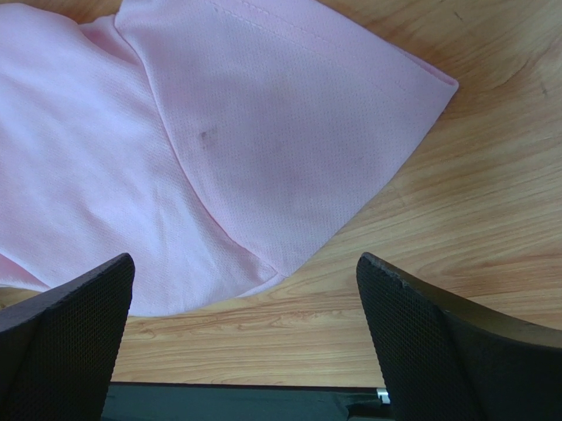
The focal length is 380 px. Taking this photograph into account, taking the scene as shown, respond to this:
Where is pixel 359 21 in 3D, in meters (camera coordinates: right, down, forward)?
(0.031, -0.077, 0.156)

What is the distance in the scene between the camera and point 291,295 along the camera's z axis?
0.769 ft

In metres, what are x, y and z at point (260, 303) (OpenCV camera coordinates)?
(-0.014, 0.061, 0.249)

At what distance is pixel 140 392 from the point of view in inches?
14.68

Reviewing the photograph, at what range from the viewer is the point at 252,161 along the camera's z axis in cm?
19.4

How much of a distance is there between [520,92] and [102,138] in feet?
0.684

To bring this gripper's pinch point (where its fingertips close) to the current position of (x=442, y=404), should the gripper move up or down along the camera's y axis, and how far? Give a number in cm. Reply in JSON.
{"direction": "down", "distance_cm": 2.6}

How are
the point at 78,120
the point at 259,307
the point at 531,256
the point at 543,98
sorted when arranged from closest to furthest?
the point at 543,98 → the point at 531,256 → the point at 78,120 → the point at 259,307

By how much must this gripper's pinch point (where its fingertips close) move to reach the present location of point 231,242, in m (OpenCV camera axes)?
(-0.015, 0.002, 0.067)

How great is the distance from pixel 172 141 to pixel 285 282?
0.107 meters

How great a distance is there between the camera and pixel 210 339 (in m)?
0.289

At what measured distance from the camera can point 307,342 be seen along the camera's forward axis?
24.7cm

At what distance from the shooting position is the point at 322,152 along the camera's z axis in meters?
0.183

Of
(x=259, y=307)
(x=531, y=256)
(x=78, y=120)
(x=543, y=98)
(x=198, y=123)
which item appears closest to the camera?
(x=543, y=98)

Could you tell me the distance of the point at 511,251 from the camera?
0.562ft

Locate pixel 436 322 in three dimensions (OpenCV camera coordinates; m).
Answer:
(0.035, 0.025, 0.088)

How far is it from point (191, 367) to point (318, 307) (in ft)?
0.500

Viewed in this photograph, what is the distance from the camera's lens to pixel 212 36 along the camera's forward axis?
18.0 centimetres

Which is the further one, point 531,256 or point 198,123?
point 198,123

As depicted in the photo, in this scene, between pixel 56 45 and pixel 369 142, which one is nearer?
pixel 369 142

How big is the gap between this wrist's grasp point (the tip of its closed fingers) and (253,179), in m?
0.058

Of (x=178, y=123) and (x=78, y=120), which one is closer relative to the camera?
(x=178, y=123)

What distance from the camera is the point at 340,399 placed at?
0.832 feet

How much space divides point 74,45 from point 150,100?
54mm

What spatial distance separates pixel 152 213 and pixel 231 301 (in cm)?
8.3

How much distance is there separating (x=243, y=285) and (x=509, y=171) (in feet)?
0.474

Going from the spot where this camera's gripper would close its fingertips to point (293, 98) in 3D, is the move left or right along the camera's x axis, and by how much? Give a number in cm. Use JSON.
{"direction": "right", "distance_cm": 1.9}
